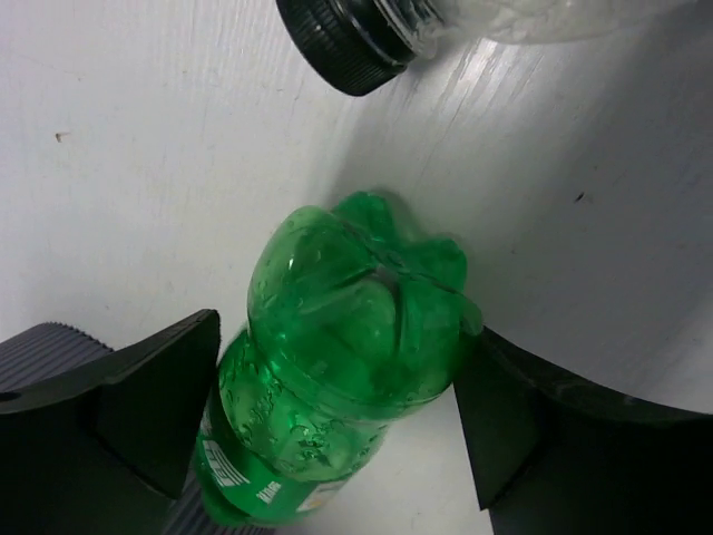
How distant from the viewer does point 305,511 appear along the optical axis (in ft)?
0.432

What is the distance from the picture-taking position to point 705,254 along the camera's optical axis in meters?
0.111

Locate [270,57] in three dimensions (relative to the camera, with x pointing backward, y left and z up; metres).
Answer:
(-0.131, 0.023, 0.065)

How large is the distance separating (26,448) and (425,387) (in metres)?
0.078

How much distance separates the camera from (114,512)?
0.086 metres

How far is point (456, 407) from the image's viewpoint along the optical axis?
0.545 feet

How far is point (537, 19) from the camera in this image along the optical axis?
0.102m

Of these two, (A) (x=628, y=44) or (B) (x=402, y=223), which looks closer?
(A) (x=628, y=44)

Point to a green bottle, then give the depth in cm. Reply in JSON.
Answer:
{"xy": [345, 312], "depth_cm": 10.0}

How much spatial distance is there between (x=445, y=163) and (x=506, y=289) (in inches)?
1.72

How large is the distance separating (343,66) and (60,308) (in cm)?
23.4

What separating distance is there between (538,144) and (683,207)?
39 mm

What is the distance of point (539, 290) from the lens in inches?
5.21

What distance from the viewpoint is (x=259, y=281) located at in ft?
0.376

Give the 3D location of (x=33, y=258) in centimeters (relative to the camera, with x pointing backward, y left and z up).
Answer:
(-23.2, 16.8, 0.7)

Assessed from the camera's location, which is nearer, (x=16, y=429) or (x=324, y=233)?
(x=16, y=429)

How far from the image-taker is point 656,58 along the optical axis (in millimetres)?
97

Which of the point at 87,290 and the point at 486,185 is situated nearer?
the point at 486,185
